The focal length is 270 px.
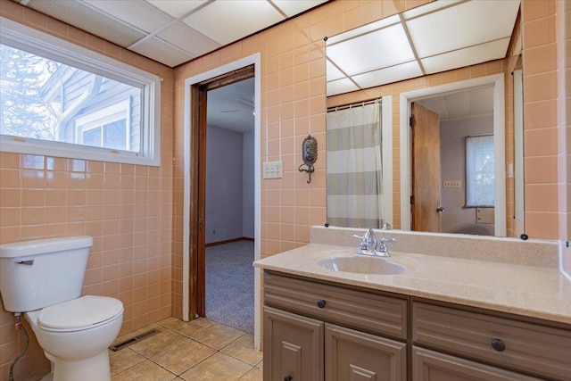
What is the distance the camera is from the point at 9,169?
1563 mm

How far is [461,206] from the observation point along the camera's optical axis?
127 centimetres

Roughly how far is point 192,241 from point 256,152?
0.98 m

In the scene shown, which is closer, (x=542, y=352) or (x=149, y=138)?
(x=542, y=352)

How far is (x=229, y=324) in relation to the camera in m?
2.23

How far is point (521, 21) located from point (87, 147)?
2583mm

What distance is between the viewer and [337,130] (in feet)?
5.36

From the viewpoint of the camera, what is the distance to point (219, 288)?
3.07 meters

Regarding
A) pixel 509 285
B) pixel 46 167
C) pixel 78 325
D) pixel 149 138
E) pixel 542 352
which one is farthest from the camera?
pixel 149 138

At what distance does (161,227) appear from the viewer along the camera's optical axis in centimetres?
235

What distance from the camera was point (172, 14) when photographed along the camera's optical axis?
170 centimetres

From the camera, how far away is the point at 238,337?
6.63ft

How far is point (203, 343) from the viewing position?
1.94m

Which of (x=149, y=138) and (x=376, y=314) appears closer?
(x=376, y=314)

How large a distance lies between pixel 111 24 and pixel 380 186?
6.64 ft

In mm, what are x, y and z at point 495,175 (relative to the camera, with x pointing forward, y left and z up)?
(1218, -947, 68)

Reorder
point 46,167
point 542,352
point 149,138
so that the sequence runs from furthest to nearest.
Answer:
point 149,138
point 46,167
point 542,352

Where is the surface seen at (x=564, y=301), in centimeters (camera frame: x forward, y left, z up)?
(75, -78, -31)

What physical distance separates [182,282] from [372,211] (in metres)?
1.72

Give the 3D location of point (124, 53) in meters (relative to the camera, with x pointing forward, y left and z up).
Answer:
(2.12, 1.27, 1.07)

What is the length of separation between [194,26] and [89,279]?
6.19 feet

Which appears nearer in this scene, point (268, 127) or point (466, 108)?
point (466, 108)

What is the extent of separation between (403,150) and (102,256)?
7.05 feet
